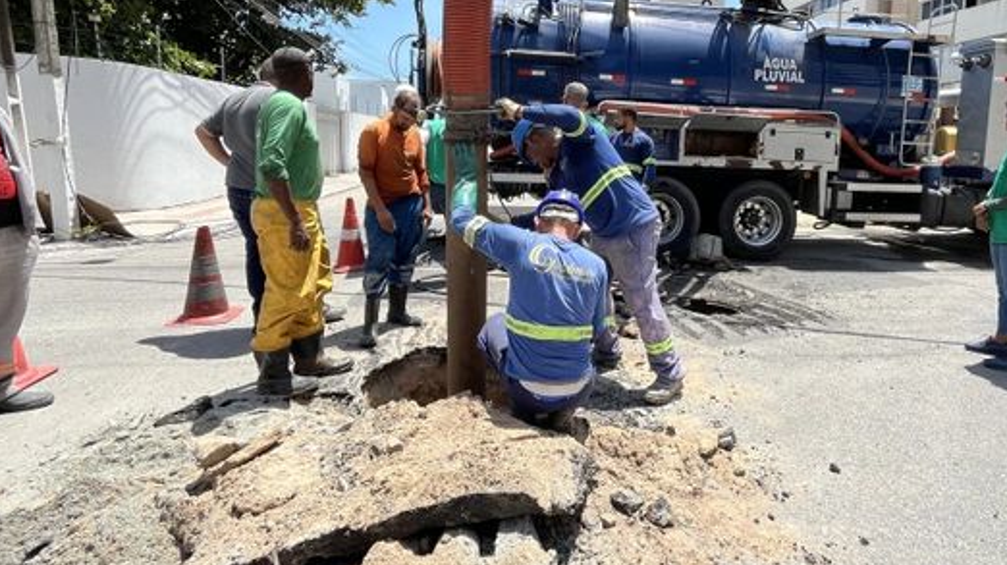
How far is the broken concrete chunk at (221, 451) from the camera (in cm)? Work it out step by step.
Edge pixels: (197, 465), (243, 441)
Real size ≈ 19.5 cm
Size in the image = √((243 - 197)² + (465 - 441)²) = 52 px
Focal length ≈ 710 px
Depth = focal length × real size / size in the image = 710 × 19.5 / 52 = 266.2 cm
